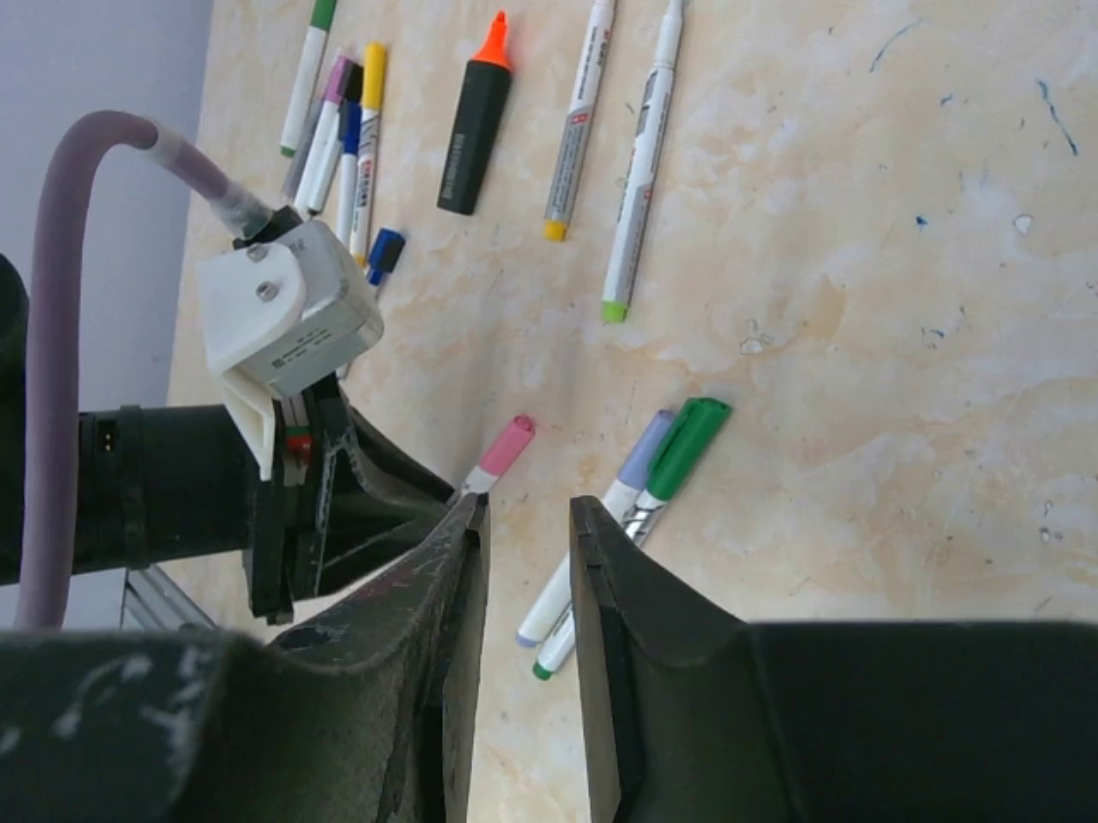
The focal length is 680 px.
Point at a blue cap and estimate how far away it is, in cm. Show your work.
Location: (635, 472)
Edge pixels: (628, 486), (666, 410)
Apparent span = sqrt((666 - 628)**2 + (486 - 410)**2) = 85 px
Physical span ~ 3.3 cm
Depth = focal length * physical span / apparent span = 680 * 3.3 / 85 = 26.4 cm
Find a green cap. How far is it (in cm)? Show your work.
Location: (704, 415)
Edge pixels: (650, 495), (713, 400)
Apparent span = sqrt((713 - 650)**2 + (495 - 400)**2) = 114 px
Physical span ~ 4.2 cm
Depth = focal length * physical span / apparent span = 680 * 4.2 / 114 = 25.1 cm
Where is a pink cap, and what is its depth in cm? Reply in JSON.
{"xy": [517, 436], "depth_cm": 30.9}
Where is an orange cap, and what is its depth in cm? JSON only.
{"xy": [493, 52], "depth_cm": 32.9}
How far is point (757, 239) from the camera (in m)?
0.236
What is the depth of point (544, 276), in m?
0.310
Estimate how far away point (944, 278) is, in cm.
19.3
